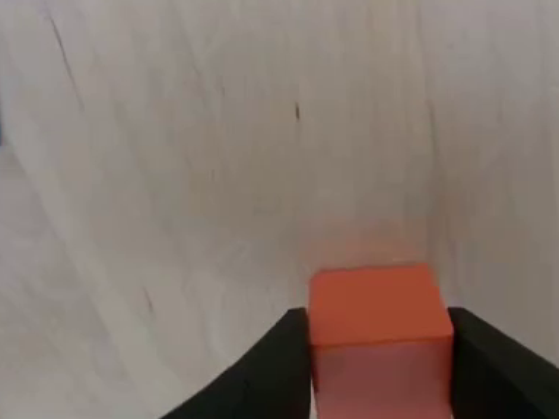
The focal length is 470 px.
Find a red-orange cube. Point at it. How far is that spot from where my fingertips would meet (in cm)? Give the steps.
Where the fingertips would meet: pixel (369, 327), depth ≈ 10.9 cm
Red-orange cube: pixel (377, 354), depth ≈ 8.7 cm
Forward = object depth - fingertip depth = 8.7 - 10.9 = -2.2 cm
Right of the fingertips ≈ -0.1 cm
Down from the fingertips ≈ 0.1 cm
Total distance = sqrt(forward^2 + right^2 + down^2) = sqrt((-2.2)^2 + (-0.1)^2 + 0.1^2) = 2.2 cm
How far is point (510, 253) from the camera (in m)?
0.112
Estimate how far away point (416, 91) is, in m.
0.096
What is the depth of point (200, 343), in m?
0.125
